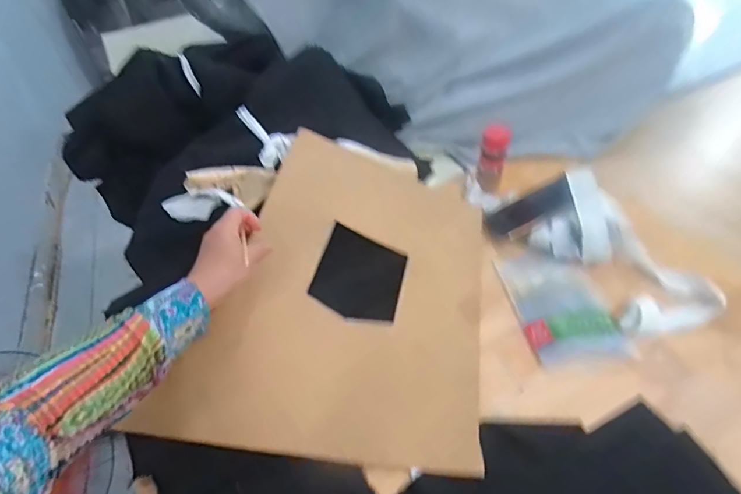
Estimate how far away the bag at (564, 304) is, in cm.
57.5
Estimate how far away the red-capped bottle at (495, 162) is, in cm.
71.9
